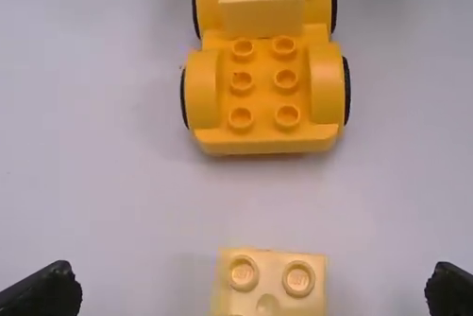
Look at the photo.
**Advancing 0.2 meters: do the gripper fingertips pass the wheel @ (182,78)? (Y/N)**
Y.

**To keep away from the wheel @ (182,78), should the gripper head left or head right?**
right

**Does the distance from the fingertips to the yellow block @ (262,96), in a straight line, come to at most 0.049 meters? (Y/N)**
N.

